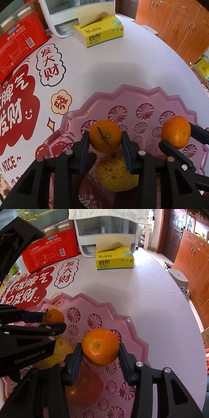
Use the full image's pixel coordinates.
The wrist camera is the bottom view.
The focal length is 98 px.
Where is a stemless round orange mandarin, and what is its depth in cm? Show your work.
Pixel: (100, 346)
Opposite edges: (81, 347), (119, 347)
Apparent size = 119 - 81 = 38 px
Actual size ≈ 4.1 cm
Depth = focal length · actual size / apparent size = 98 · 4.1 / 38 = 10.6 cm
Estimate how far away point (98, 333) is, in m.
0.107
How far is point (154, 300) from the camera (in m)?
0.235
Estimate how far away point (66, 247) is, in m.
0.347
